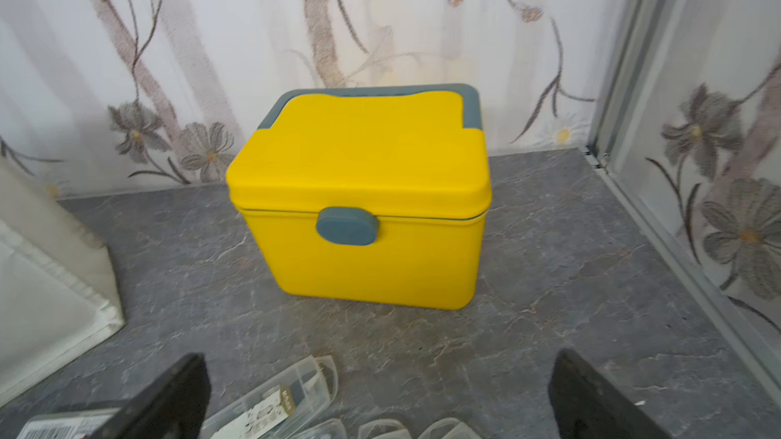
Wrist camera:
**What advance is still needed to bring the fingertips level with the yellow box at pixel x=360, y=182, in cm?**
16.5 centimeters.

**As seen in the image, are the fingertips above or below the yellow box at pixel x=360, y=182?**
Below.

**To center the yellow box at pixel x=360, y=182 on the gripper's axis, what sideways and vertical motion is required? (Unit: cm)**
1.0 centimeters to the left and 2.8 centimeters down.

